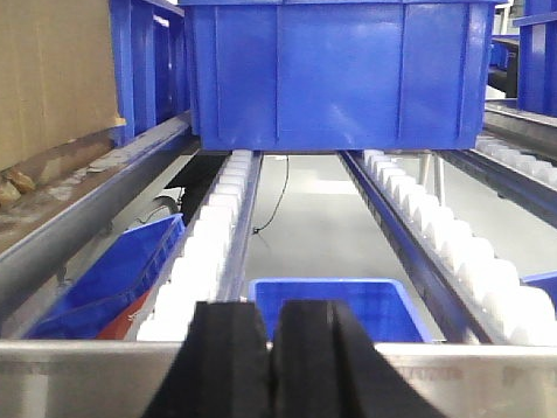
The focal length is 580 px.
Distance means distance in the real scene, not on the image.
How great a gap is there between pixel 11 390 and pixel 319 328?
133 millimetres

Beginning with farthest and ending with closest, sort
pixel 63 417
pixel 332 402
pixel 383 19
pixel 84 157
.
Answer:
pixel 383 19, pixel 84 157, pixel 63 417, pixel 332 402

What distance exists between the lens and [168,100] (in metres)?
0.712

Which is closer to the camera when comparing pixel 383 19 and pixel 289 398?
pixel 289 398

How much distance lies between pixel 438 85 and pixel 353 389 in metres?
0.601

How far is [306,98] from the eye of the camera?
2.128ft

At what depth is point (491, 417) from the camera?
7.65 inches

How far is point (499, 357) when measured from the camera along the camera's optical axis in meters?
0.193

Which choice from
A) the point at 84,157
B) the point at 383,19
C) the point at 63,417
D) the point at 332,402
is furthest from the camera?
the point at 383,19

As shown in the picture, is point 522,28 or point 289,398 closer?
point 289,398

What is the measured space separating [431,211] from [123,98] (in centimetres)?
31.2

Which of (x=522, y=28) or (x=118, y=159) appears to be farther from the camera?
(x=522, y=28)

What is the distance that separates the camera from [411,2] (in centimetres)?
60.5

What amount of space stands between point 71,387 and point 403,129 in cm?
53.1

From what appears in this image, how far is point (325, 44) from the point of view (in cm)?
62.7

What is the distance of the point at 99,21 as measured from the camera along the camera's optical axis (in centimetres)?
48.1

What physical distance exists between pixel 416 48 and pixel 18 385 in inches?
21.52

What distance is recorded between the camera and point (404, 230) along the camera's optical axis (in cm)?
41.6

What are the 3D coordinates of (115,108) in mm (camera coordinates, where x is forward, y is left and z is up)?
(523, 150, 93)

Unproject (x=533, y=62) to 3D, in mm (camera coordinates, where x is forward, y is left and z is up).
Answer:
(956, -416, 241)

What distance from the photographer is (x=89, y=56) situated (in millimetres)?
459

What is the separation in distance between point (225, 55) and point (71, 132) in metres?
0.254

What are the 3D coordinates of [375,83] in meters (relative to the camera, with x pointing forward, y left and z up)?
(0.640, -0.108, 0.140)
